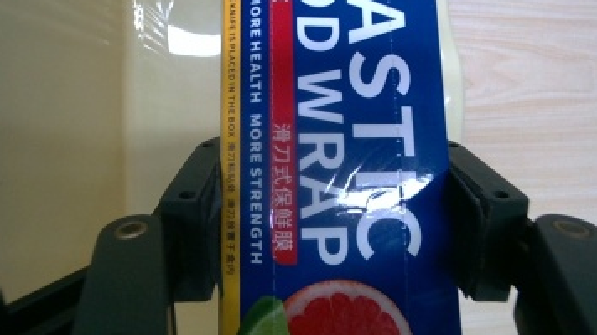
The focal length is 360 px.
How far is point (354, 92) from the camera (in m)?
0.089
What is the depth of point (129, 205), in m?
0.251
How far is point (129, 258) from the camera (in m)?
0.061
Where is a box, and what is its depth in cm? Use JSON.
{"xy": [336, 235], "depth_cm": 8.3}
